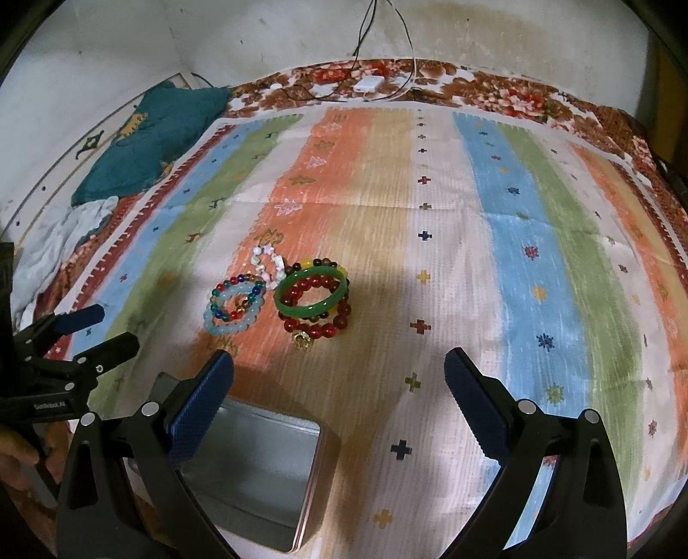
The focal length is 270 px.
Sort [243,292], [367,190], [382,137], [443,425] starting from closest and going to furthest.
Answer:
[443,425], [243,292], [367,190], [382,137]

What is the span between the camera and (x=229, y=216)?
37.7 cm

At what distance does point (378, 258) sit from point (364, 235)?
1.58 inches

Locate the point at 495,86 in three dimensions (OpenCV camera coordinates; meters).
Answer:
(0.489, -0.627, 0.566)

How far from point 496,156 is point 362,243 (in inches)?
13.17

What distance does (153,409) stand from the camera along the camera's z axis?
61 mm

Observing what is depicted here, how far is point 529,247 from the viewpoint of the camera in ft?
0.881

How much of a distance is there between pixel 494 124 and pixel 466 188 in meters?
0.331

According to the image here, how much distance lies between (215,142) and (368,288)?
25.20 inches

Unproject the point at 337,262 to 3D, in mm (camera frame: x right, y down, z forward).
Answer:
(-6, -21, 294)

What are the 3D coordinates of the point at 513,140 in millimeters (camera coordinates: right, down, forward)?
(375, -310, 431)

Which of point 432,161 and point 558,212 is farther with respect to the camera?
point 432,161

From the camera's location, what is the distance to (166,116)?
0.613 m

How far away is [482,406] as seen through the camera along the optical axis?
0.073 meters

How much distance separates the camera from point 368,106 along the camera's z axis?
22.52 inches

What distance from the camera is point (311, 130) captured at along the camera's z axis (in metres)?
0.525

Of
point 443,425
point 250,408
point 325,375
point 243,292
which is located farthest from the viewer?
point 243,292

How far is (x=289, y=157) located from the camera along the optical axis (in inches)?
18.17

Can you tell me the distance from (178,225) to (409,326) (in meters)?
0.407

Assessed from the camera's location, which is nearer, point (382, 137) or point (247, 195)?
point (247, 195)

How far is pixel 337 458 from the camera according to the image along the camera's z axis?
6.91 inches

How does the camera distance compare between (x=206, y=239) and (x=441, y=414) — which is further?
(x=206, y=239)

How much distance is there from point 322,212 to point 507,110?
0.659 metres
